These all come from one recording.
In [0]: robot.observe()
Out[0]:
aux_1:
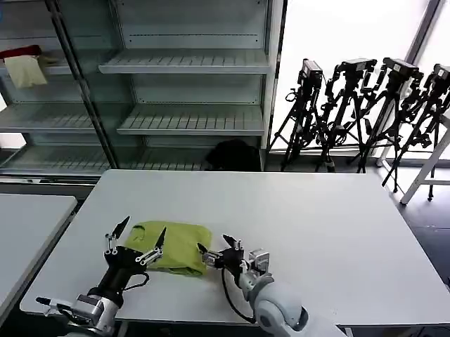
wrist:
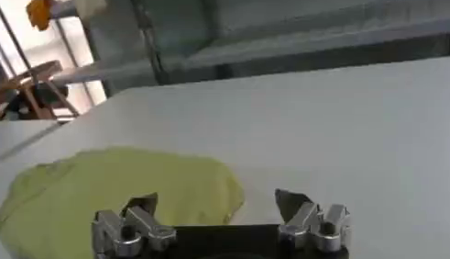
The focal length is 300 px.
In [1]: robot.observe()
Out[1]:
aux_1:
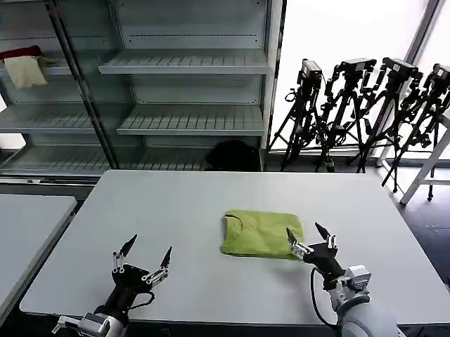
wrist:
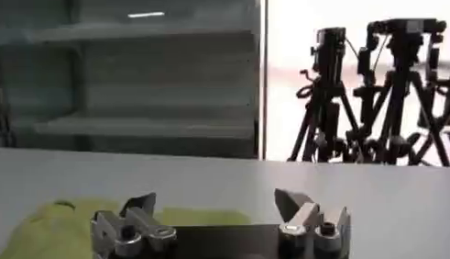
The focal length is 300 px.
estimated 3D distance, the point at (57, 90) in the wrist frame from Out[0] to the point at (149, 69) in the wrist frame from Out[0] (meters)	1.50
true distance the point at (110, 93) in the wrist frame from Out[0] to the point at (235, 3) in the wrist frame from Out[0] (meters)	1.10
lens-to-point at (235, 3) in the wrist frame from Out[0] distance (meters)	1.39
